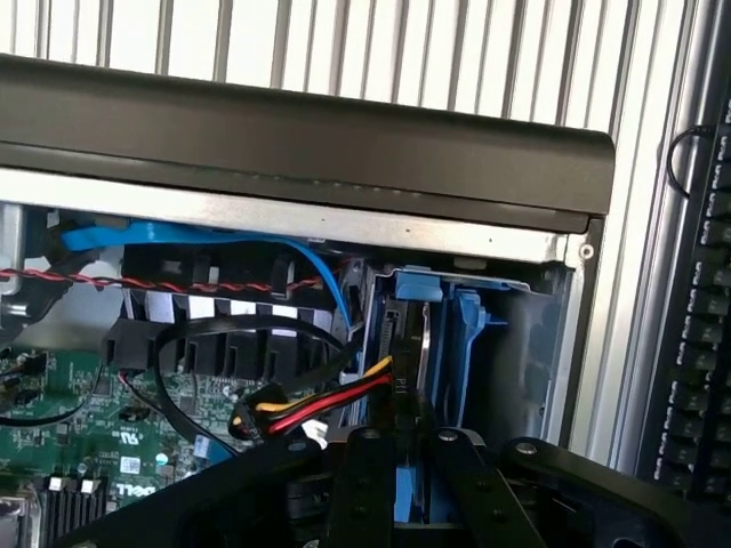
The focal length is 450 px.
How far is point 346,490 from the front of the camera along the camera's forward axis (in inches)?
3.20

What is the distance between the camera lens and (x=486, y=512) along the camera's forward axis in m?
0.075

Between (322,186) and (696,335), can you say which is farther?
(696,335)

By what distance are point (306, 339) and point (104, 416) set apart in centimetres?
17.5

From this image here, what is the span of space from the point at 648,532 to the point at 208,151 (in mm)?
147

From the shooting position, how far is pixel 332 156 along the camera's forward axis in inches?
5.70

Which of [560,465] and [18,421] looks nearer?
[560,465]

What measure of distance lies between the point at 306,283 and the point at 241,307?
35 millimetres

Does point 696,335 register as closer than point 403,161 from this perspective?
No

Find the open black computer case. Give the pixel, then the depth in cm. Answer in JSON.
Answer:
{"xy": [296, 133], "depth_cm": 14.4}

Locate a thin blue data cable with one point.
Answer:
[218,238]

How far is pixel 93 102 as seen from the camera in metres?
0.142

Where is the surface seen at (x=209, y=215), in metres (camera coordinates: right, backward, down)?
(-0.051, -0.146, -0.021)

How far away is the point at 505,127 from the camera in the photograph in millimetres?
151

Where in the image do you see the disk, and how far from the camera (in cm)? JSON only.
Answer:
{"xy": [418, 337], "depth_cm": 17.1}

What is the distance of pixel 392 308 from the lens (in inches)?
6.64

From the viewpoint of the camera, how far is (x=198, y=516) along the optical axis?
77 millimetres

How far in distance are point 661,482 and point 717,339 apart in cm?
10.8

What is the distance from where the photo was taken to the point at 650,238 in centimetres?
32.7

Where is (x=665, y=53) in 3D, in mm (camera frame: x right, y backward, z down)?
(214, -317, -161)
